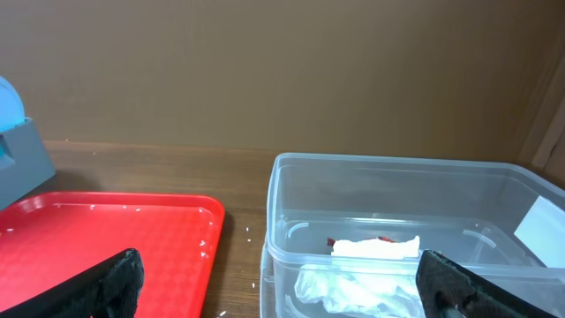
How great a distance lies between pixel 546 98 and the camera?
535mm

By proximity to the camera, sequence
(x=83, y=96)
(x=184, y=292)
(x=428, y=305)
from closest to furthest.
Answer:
(x=428, y=305), (x=184, y=292), (x=83, y=96)

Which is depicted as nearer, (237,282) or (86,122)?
(237,282)

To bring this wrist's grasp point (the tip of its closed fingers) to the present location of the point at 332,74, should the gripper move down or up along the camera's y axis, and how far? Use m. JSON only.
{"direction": "up", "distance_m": 0.195}

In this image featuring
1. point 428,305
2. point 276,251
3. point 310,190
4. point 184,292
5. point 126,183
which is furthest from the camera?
point 126,183

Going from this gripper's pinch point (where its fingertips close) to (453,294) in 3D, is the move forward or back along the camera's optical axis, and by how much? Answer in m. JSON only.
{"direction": "back", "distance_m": 0.019}

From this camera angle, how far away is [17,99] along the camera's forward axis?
1.449 ft

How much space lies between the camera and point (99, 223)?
0.385 metres

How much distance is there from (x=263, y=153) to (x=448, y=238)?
36.6 cm

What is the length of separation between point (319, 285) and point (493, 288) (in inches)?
8.17

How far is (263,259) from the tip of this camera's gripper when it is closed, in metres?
0.257

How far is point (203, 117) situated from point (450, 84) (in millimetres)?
493

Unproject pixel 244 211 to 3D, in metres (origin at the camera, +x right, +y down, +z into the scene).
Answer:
(-0.053, 0.079, 0.425)

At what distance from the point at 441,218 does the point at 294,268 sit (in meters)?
0.293

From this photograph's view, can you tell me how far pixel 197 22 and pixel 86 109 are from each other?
30.9 cm

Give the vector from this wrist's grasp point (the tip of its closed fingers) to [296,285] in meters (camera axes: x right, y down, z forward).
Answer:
(0.014, 0.069, 0.137)

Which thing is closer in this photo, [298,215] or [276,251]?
[276,251]

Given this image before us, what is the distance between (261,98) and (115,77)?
0.972ft

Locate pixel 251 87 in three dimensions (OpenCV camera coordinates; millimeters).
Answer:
(-57, -139, 568)

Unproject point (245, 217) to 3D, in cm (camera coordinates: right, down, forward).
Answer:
(-4.9, 8.6, 41.2)

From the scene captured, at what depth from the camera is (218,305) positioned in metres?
0.285

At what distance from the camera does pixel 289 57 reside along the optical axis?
53.8cm

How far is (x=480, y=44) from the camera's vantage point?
0.509m

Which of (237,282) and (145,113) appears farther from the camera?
(145,113)

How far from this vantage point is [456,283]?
2.93 inches

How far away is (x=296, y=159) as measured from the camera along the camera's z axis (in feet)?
1.195

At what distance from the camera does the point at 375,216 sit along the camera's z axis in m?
0.409
